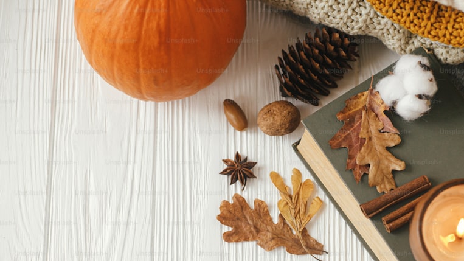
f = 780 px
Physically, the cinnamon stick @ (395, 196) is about 58 mm in length.
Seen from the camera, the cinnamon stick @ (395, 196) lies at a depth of 621 mm.
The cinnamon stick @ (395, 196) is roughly 11 mm across.
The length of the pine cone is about 78 mm.
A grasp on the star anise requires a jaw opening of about 32 mm.
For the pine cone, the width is 51 mm.
